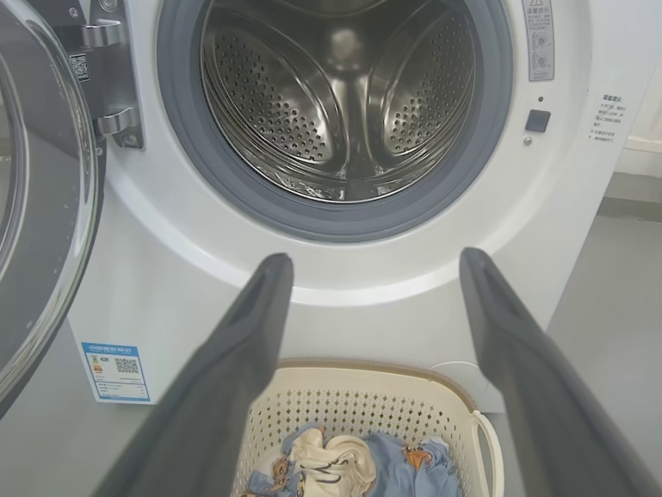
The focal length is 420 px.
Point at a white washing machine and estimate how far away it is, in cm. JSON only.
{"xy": [350, 65], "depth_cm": 72.5}
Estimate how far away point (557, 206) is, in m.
0.47
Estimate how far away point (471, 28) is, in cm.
39.6
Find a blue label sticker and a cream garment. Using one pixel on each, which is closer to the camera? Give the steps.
Blue label sticker: at (114, 361), depth ≈ 52.5 cm
Cream garment: at (339, 466), depth ≈ 47.4 cm
Compare the depths: 47.4 < 52.5
Closer to the camera: cream garment
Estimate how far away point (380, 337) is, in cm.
53.9
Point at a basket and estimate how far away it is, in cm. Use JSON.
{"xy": [405, 404], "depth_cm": 56.1}
